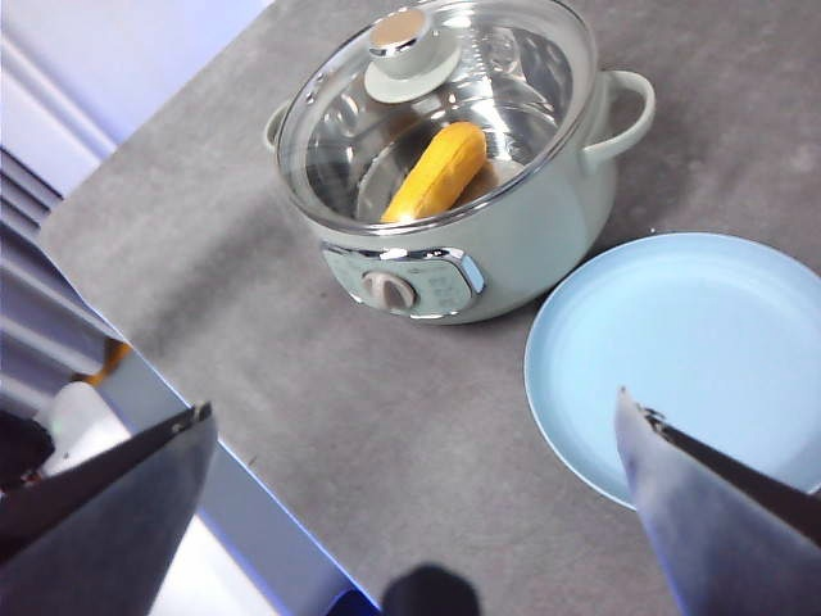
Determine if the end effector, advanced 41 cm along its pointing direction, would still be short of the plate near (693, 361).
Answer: No.
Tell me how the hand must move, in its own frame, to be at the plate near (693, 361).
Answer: Right 18.3 cm; down 10.2 cm; forward 23.3 cm.
